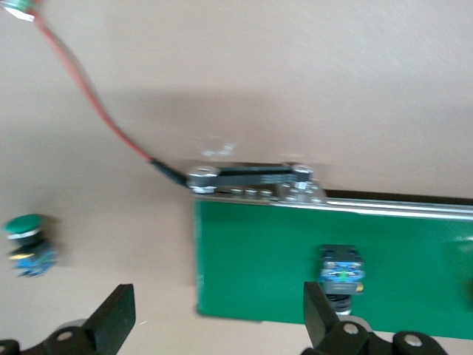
Question: Left of the end effector or right of it, where's the green button @ (25, 223)? Answer in a sentence.
Answer: Horizontally, the green button @ (25, 223) is offset from the gripper to the left.

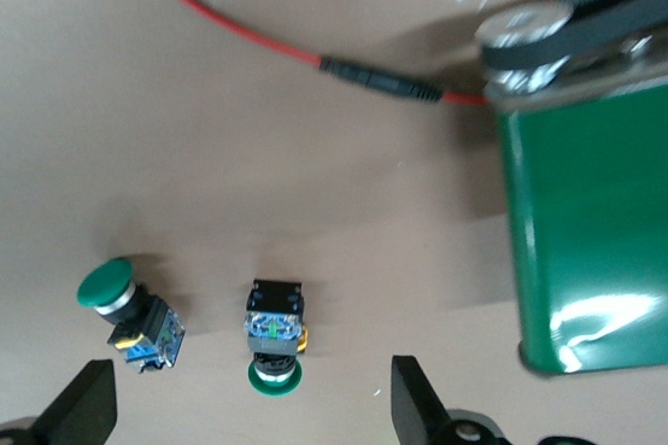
Question: Left of the end effector or right of it, where's the green button @ (106, 282)? Answer in a sentence.
Answer: Horizontally, the green button @ (106, 282) is offset from the gripper to the left.

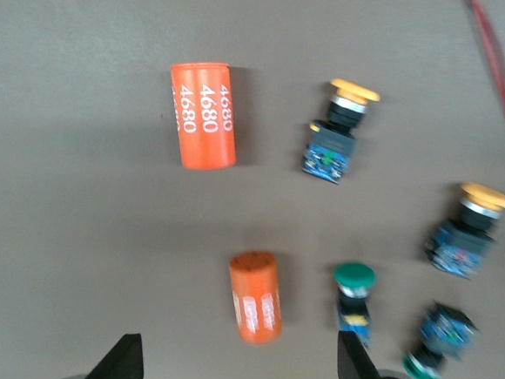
Question: Left of the end effector or right of it, where's the orange cylinder @ (201, 86)? Answer in a sentence.
Answer: Horizontally, the orange cylinder @ (201, 86) is offset from the gripper to the left.

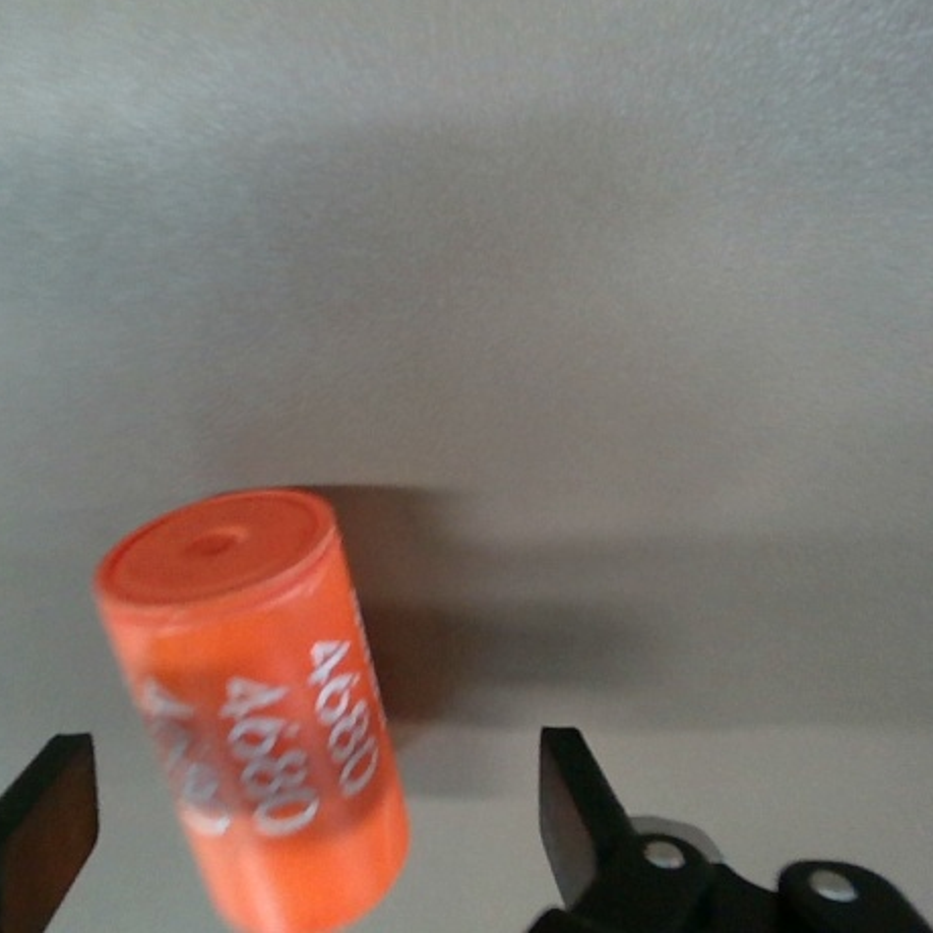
Question: Left of the end effector or right of it, where's the orange cylinder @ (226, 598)? Answer in a sentence.
Answer: Horizontally, the orange cylinder is offset from the gripper to the left.

